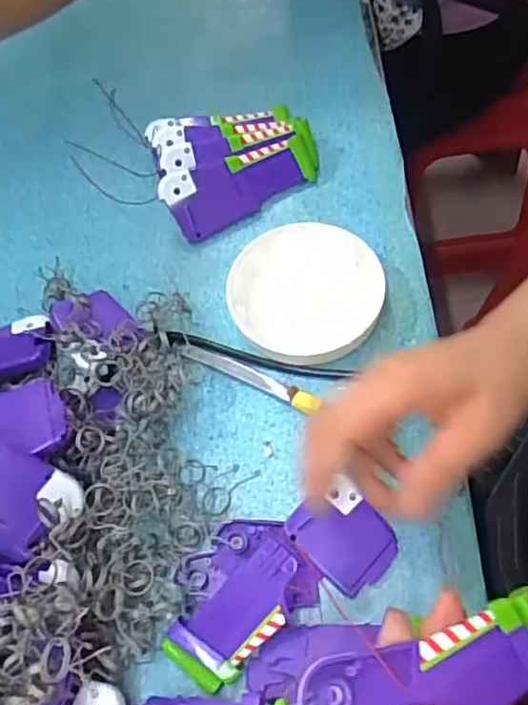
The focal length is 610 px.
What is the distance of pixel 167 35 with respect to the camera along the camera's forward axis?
0.58 meters

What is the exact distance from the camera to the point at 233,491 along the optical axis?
0.39m

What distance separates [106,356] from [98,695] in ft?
0.65

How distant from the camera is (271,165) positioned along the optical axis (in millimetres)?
480

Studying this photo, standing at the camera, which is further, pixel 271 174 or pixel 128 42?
pixel 128 42

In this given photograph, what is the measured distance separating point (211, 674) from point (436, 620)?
0.14 m

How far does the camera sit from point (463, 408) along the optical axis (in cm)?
28.7

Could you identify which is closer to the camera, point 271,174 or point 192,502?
point 192,502

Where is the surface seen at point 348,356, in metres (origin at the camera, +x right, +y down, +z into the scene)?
(0.058, 0.003, 0.414)

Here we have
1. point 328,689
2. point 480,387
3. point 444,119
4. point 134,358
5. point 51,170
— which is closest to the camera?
point 328,689

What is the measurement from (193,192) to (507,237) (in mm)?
774

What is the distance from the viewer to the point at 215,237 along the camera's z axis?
0.48 m

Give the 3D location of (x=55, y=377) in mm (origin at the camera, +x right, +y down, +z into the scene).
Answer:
(-143, 17, 428)

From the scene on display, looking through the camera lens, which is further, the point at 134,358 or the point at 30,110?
the point at 30,110

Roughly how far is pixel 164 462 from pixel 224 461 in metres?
0.04

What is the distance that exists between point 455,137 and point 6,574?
0.80 meters

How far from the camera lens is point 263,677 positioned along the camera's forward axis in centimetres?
33.3

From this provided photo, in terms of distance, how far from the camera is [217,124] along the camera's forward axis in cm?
50.4

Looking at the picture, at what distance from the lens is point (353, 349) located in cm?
41.5

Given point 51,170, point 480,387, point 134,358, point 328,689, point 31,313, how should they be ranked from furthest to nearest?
point 51,170, point 31,313, point 134,358, point 480,387, point 328,689

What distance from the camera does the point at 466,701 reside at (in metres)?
0.26

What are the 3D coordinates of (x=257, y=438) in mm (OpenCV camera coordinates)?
(-4, 57, 406)

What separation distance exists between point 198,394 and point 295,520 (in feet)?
0.37
